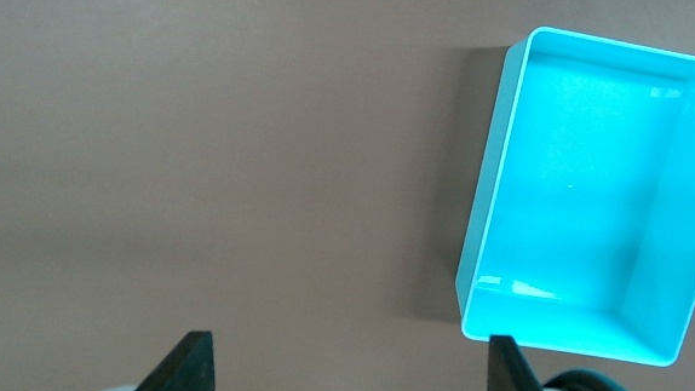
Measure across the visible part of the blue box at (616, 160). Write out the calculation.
Actual span ≈ 32.2 cm
Opposite edges: (574, 351), (642, 46)
Span in the image = √((642 − 574)² + (351 − 46)²) = 312 px
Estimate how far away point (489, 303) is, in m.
0.56
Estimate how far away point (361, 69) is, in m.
0.53
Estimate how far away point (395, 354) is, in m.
0.60
